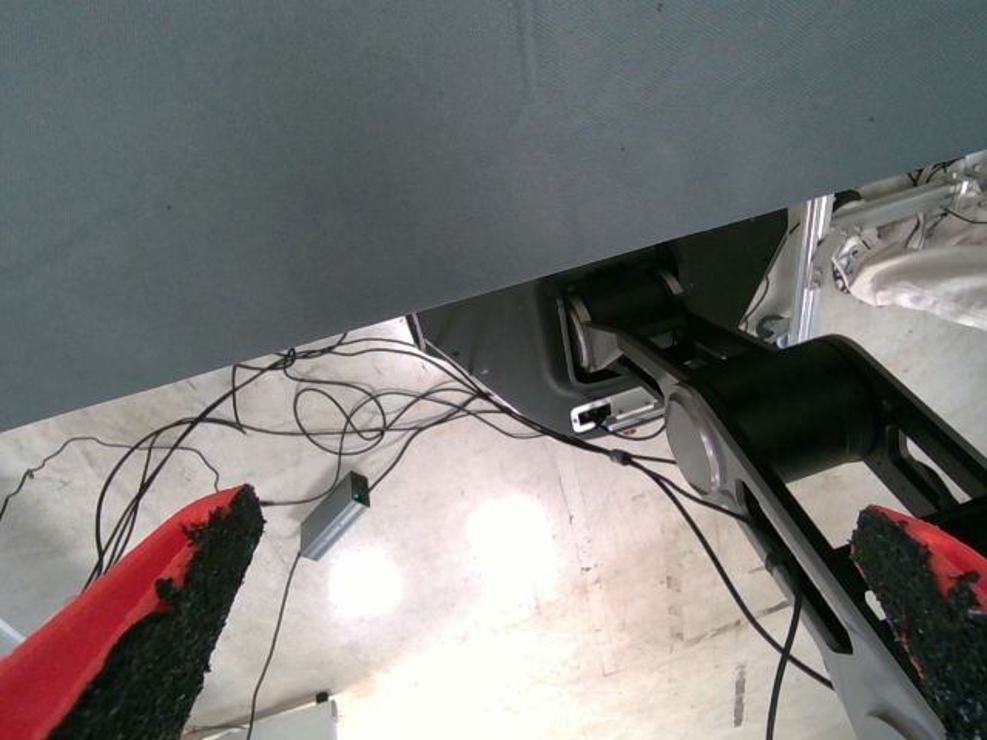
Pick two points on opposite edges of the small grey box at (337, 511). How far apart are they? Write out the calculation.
True span ~ 23.9 cm
Endpoints: (299, 553), (367, 479)
Span in pixels = sqrt((367 - 299)**2 + (553 - 479)**2) = 100 px
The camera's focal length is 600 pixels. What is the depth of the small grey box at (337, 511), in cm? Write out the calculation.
Depth = focal length * true span / span in pixels = 600 * 23.9 / 100 = 143.4 cm
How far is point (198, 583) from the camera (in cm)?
7.5
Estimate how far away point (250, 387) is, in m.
1.156
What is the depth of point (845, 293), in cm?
146.5
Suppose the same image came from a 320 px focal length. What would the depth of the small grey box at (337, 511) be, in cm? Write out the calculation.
Depth = focal length * true span / span in pixels = 320 * 23.9 / 100 = 76.5 cm
